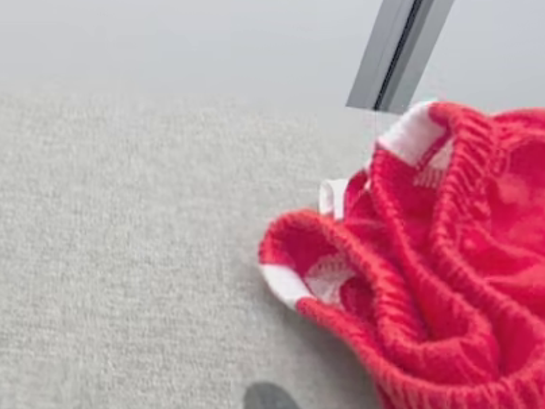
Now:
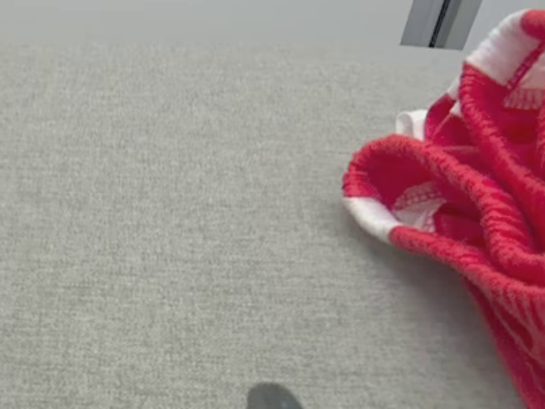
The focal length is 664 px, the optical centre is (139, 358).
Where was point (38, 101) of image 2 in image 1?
out of view
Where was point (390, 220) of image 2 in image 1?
[300, 290]
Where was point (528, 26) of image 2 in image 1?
[434, 116]
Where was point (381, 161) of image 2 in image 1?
[294, 232]
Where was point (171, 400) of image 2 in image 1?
out of view
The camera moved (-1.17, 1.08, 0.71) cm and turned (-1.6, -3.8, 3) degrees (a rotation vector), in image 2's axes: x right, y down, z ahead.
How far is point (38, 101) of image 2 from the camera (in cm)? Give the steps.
Match in image 1: out of view, so can't triangulate
Depth by eye: about 26.6 cm
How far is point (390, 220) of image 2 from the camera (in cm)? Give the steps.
Match in image 1: (300, 290)
Lens distortion: small
Corrected for the turn = (300, 290) rotated by (1.6, 3.8, -3) degrees = (344, 260)
Parallax in x = 344 - 390 = -46 px
Pixels from centre = 344 - 139 = 205 px
Depth = (focal length * move right - pixels from centre * move ahead) / parallax = (664 * (-1.17) - 205 * 0.71) / (-46) = (-776.88 - 145.55) / (-46) = -922.43 / (-46) = 20.1 cm
